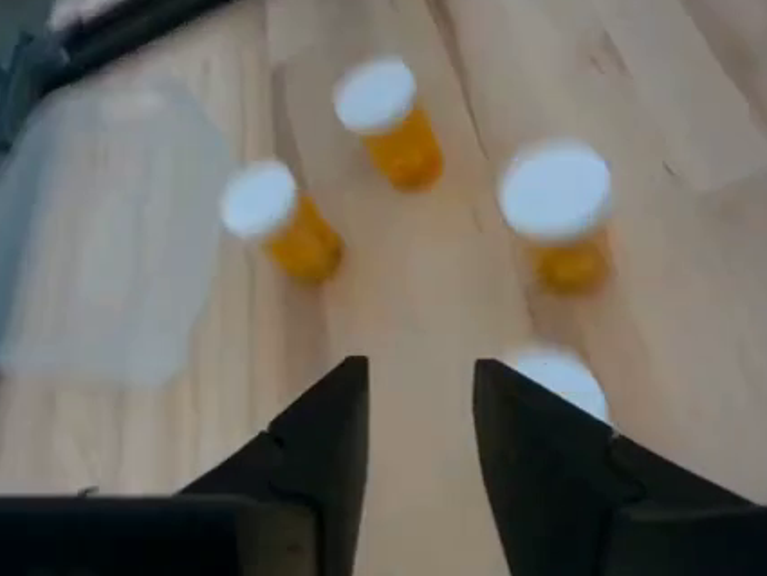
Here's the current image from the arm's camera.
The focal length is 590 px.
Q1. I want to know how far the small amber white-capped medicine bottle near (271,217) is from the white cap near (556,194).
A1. 0.143 metres

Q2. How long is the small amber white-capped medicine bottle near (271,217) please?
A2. 0.078 metres

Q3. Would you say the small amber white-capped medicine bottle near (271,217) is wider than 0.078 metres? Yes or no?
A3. no

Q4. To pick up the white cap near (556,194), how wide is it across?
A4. 0.045 metres

